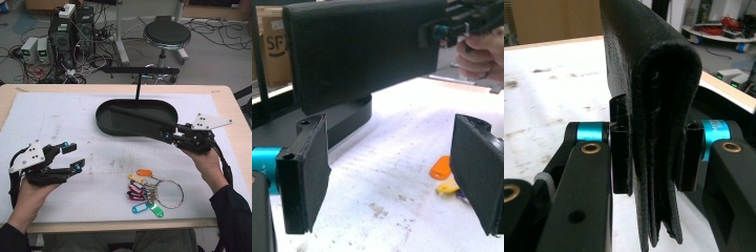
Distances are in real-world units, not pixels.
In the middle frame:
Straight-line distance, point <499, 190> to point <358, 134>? Around 30.9 cm.
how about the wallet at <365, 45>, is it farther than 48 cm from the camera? Nope
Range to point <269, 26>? 229.8 cm or so.
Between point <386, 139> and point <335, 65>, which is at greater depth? Point <386, 139>, I'd say.
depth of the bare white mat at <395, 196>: Roughly 26.2 cm.
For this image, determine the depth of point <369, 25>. About 24.9 cm from the camera.
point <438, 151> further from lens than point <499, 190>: Yep
